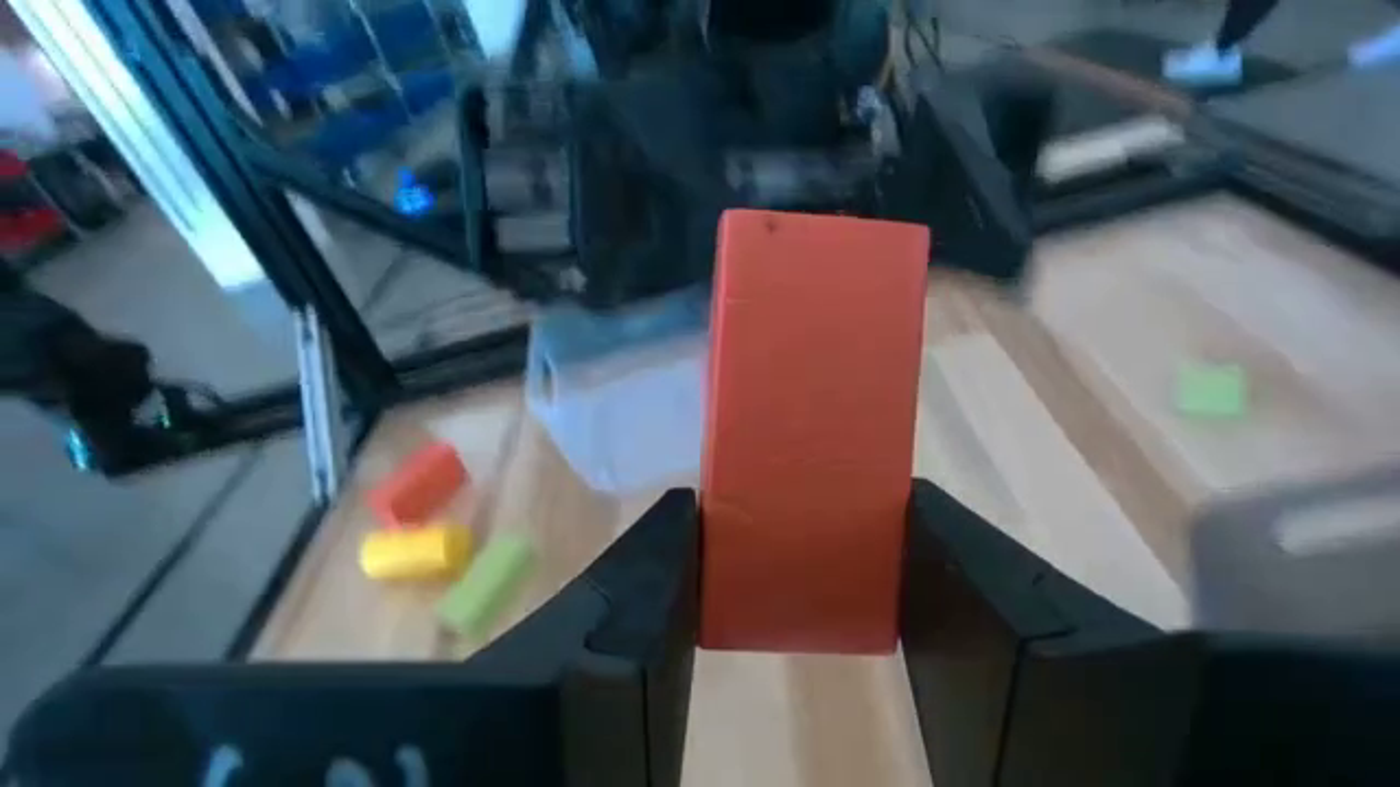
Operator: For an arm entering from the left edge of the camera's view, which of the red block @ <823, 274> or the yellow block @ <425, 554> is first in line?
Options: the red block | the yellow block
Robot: the yellow block
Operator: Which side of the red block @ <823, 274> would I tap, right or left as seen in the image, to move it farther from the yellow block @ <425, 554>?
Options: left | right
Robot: left
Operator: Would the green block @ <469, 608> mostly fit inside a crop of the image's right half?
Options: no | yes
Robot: no
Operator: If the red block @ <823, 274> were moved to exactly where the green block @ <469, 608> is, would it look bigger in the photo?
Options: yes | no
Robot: no
